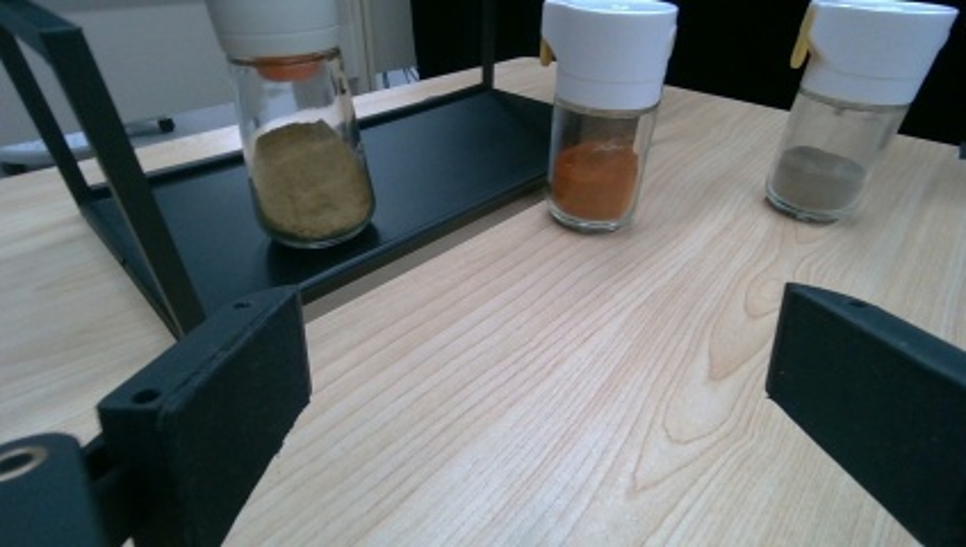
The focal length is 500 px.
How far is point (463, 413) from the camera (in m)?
0.206
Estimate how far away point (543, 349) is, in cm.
23.8
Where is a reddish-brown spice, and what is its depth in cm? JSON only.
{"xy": [595, 167], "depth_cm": 29.5}
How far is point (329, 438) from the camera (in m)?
0.195
